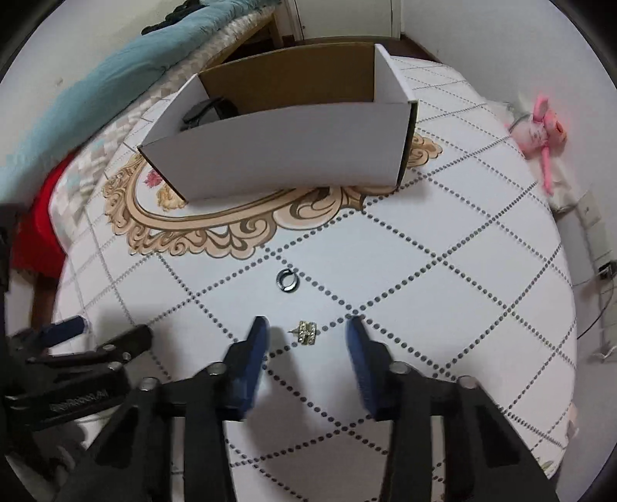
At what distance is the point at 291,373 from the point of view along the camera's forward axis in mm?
120

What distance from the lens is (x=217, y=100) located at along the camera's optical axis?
15.9cm

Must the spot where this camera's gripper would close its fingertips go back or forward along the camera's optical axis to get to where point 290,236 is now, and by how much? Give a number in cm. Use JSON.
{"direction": "forward", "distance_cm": 2.2}

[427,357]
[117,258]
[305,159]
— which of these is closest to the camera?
[427,357]

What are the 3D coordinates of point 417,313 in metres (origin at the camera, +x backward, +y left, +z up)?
(-0.121, -0.062, -0.029)

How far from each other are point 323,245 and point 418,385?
99 mm

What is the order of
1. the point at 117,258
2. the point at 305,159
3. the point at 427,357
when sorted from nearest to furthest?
the point at 427,357
the point at 305,159
the point at 117,258

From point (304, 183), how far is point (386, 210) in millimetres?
58

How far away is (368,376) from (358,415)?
0.050 metres

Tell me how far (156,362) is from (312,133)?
17.9cm

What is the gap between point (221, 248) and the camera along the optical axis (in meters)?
0.157

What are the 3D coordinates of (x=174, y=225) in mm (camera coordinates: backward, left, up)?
(-173, 109, 30)

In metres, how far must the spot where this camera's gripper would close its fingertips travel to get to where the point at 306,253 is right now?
0.045

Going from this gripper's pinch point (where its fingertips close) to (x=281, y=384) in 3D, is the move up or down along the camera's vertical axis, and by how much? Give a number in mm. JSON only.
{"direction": "down", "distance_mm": 31}

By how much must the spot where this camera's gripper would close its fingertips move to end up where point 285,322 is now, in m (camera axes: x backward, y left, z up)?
(-0.002, 0.013, 0.002)

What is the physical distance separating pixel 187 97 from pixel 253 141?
0.364ft

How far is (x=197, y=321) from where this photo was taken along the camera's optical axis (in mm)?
140

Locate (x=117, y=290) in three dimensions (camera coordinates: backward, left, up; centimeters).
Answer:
(-16.1, 16.8, -2.5)

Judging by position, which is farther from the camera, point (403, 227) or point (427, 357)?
point (403, 227)

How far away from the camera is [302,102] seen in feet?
0.651

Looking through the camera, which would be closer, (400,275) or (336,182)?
(400,275)

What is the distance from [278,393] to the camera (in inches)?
4.60

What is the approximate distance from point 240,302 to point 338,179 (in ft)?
0.334

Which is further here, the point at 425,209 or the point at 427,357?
the point at 425,209

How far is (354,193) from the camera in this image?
6.15 inches

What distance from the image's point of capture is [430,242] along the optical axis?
0.135 metres

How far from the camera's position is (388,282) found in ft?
0.428
